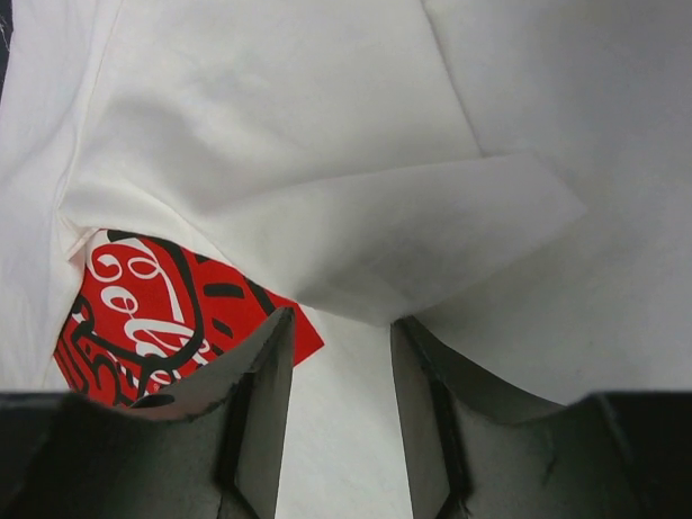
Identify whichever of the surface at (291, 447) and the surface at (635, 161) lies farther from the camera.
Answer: The surface at (291, 447)
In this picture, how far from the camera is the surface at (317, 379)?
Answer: 18 cm
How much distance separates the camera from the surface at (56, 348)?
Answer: 33 cm
